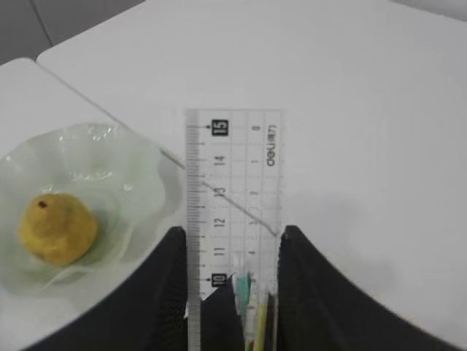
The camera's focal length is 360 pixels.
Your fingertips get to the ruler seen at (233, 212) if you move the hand 0 centimeters to the right, 1 centimeter up and 0 centimeters back.
